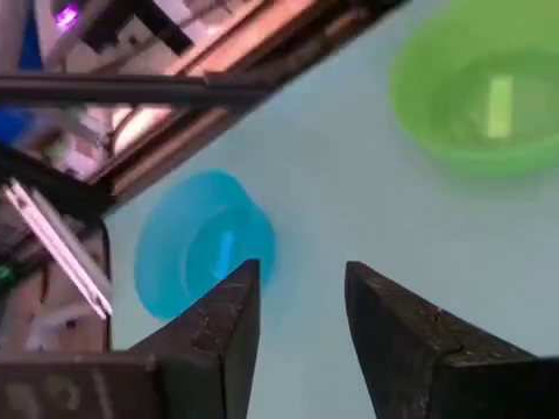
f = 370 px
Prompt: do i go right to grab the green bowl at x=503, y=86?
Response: Yes

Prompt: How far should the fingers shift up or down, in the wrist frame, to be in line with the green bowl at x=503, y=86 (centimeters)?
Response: 4.7 up

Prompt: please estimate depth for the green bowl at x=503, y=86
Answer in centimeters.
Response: 24.2

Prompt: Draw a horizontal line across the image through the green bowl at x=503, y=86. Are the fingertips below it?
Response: Yes

